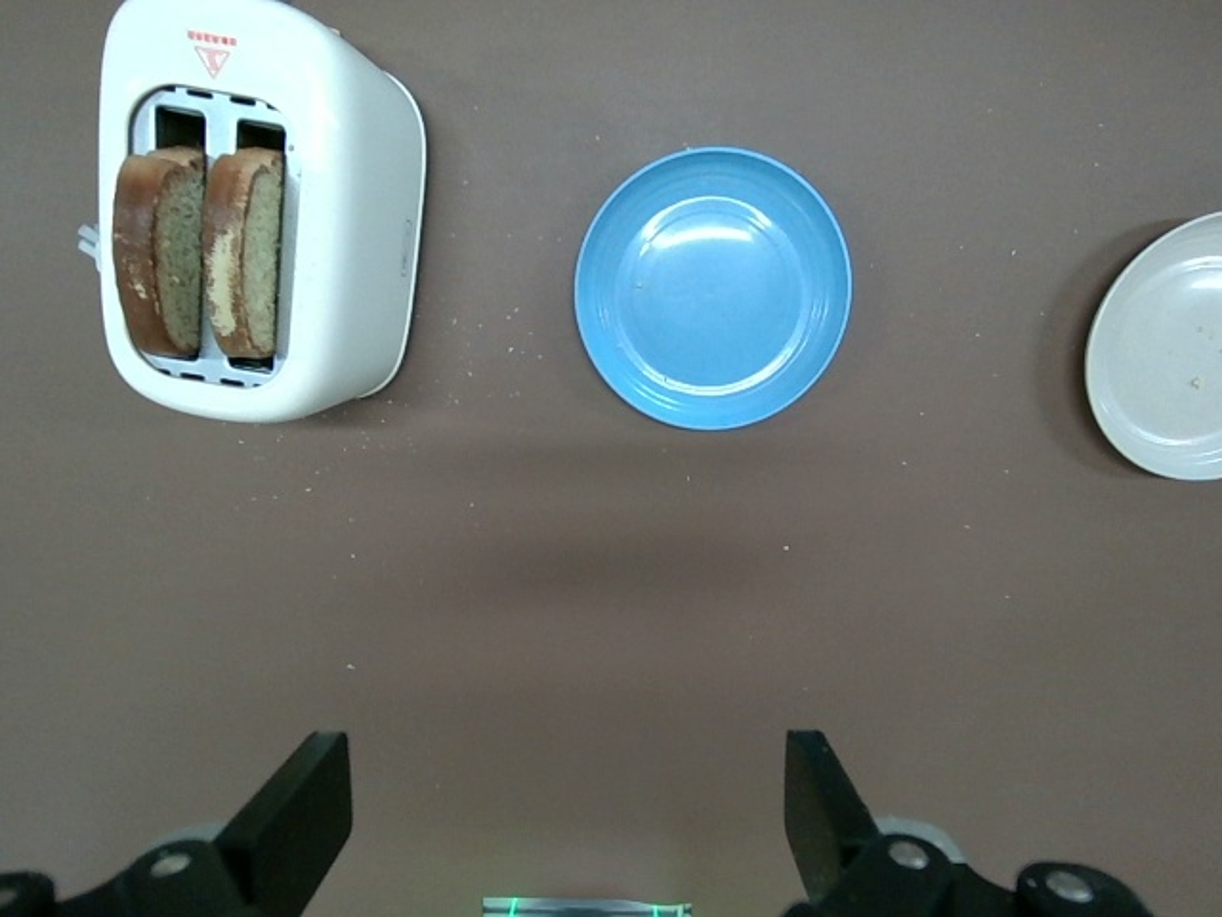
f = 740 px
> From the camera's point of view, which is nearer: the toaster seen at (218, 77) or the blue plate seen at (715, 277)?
toaster
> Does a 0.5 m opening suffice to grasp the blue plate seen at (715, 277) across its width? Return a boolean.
true
